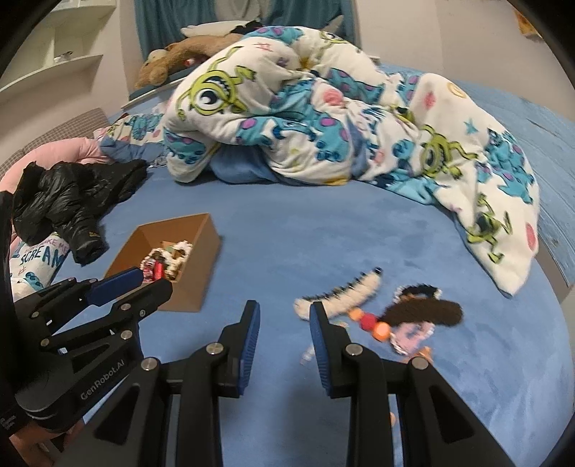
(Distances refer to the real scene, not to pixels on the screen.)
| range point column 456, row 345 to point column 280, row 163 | 57.6 centimetres |
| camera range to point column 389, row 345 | 24.9 centimetres |
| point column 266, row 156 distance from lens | 60.1 centimetres |
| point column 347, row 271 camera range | 35.8 centimetres |
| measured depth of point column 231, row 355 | 7.6 centimetres |
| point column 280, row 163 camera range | 58.0 centimetres |
